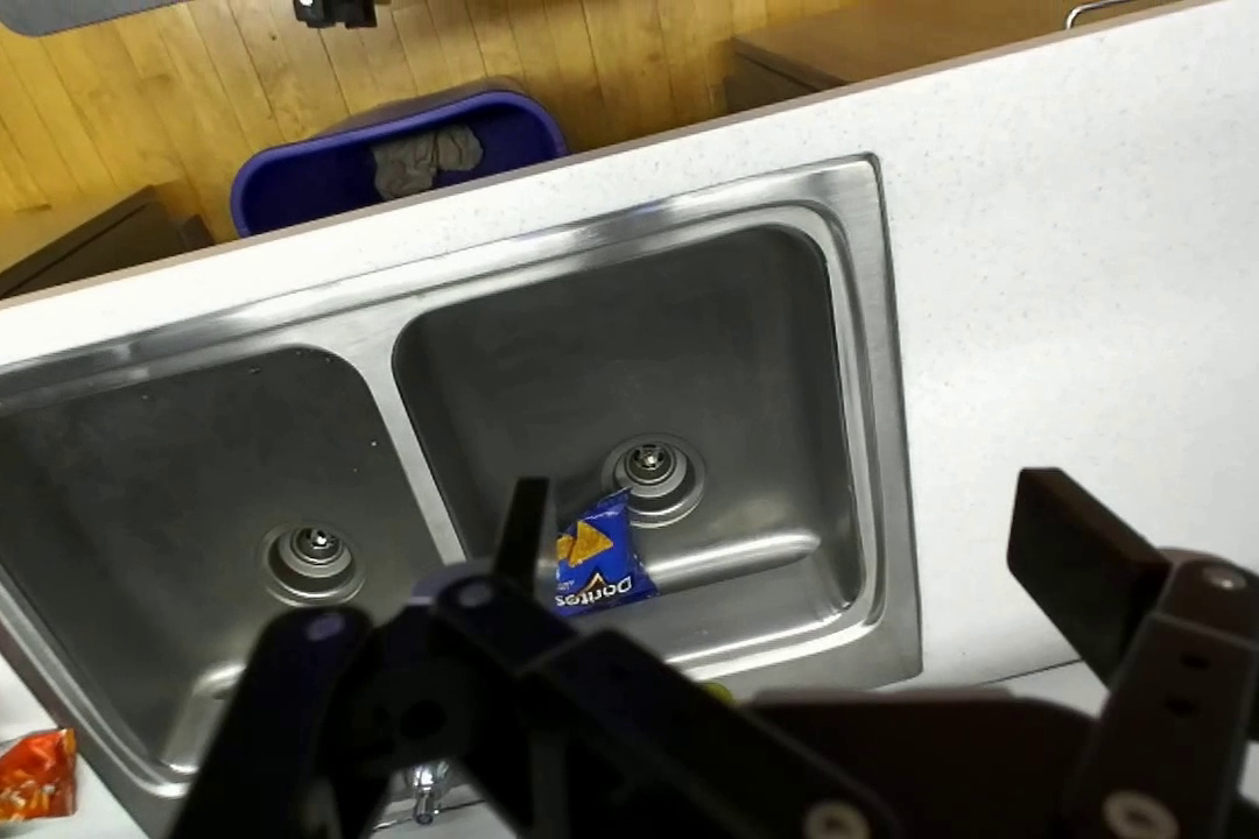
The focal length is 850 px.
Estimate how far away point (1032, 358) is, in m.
0.705
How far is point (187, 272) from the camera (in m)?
0.588
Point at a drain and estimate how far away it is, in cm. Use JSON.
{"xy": [654, 464], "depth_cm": 86.8}
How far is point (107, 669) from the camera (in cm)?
82.8
